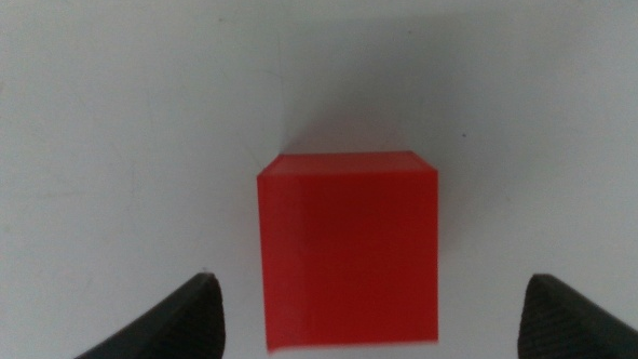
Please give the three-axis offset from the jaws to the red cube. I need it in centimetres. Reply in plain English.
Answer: In gripper coordinates, the offset from the fingertips to the red cube is 0.4 cm left, 1.0 cm up and 1.6 cm forward.
